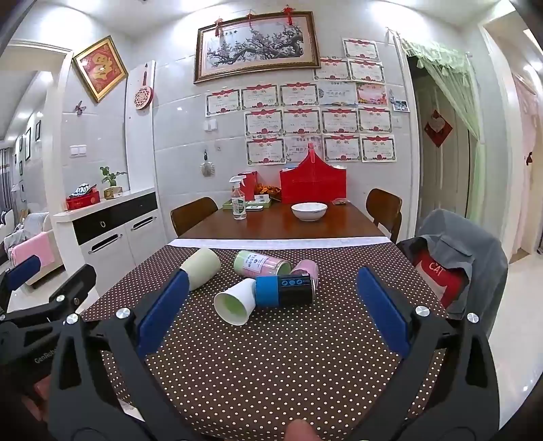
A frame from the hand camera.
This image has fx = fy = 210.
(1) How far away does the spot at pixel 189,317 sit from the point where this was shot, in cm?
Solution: Estimated at 36.8 centimetres.
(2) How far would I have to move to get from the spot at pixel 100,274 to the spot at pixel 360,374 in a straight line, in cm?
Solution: Around 144.2 centimetres.
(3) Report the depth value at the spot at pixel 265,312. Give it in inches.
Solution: That's 15.2 inches.
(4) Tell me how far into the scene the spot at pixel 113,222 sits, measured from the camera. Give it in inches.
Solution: Somewhere near 44.5 inches.
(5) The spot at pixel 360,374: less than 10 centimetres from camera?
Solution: No.
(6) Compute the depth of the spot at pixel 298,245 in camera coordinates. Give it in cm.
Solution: Looks like 69.7 centimetres.
